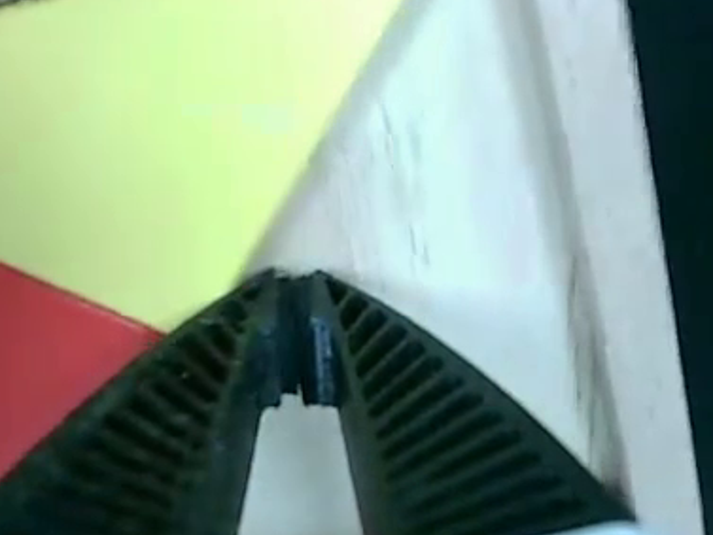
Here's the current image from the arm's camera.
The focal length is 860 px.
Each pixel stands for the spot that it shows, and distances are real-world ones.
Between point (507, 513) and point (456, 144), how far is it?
62 millimetres
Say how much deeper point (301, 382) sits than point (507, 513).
39 millimetres
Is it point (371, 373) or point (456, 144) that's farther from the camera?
point (456, 144)
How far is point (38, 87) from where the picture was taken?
117 millimetres
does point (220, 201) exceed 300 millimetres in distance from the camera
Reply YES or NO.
NO
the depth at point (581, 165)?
129 millimetres
